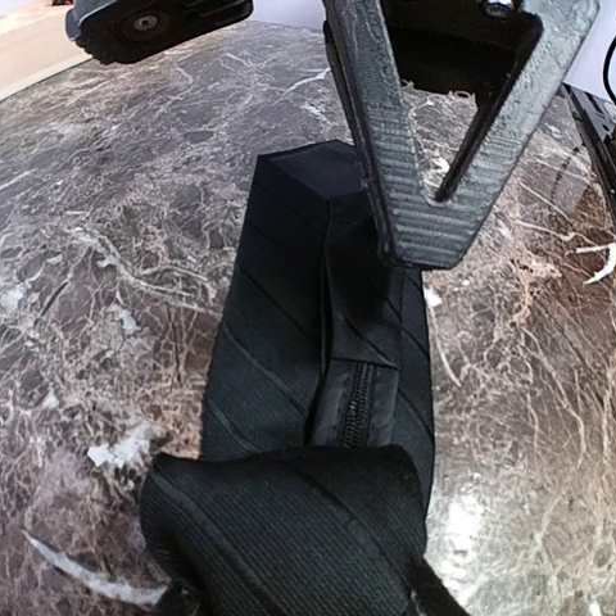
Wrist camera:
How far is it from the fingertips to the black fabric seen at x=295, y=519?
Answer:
My estimate: 0.034 meters.
